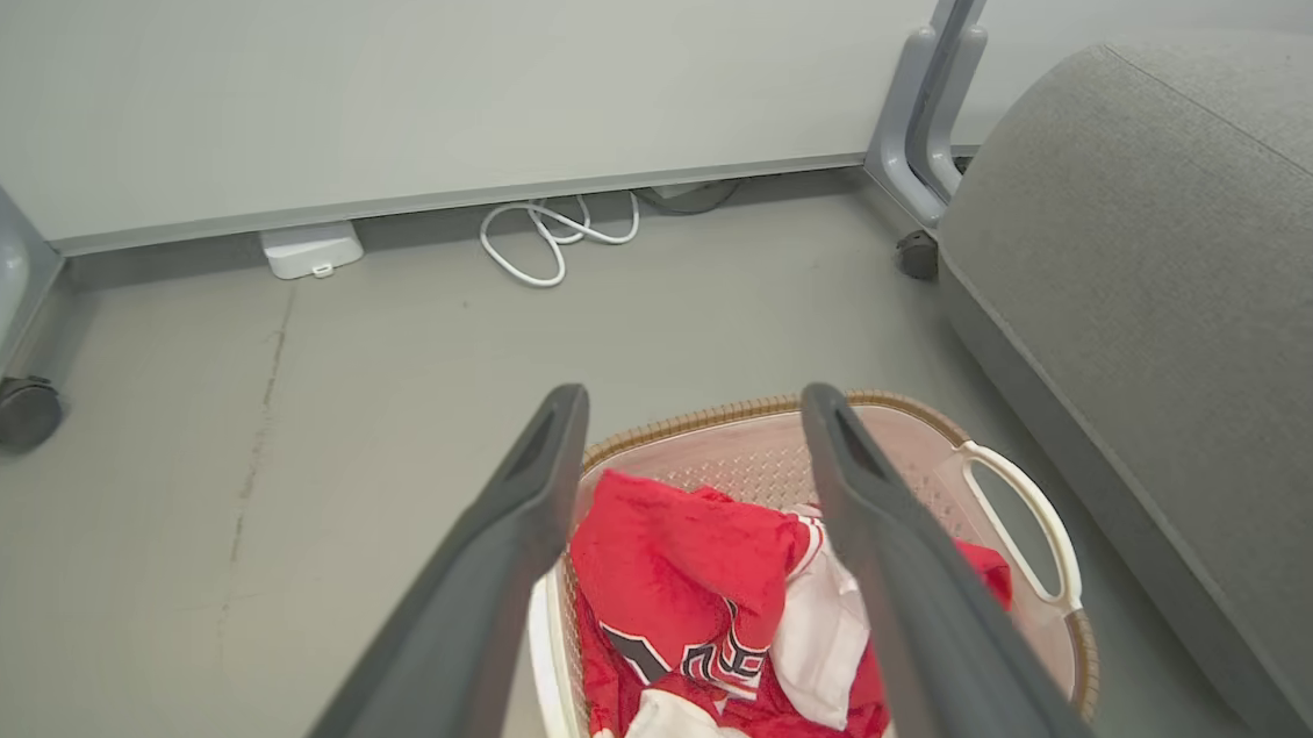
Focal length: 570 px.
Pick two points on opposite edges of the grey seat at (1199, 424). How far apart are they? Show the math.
Actual size ≈ 46.8 cm
Endpoints: (1199, 34), (1199, 663)
Size in the image = 663 - 34 = 629 px
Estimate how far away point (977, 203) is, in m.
0.53
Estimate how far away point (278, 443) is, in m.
0.49
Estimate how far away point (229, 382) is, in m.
0.52
